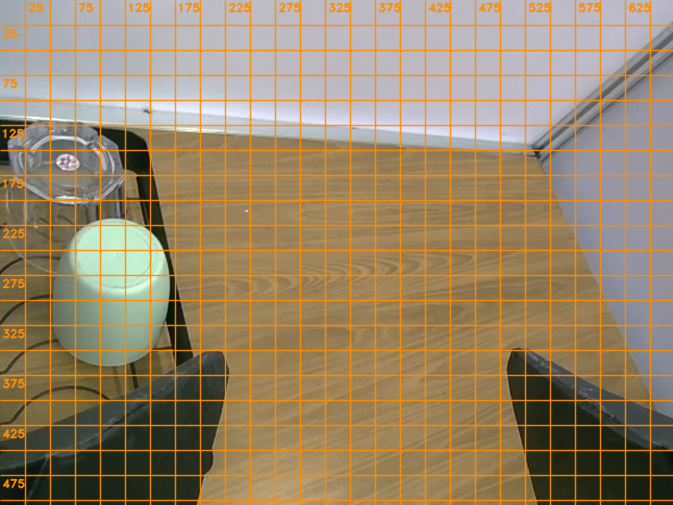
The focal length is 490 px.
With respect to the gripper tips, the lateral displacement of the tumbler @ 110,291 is 15.3 centimeters left.
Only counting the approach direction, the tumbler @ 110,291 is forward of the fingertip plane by 10.9 centimeters.
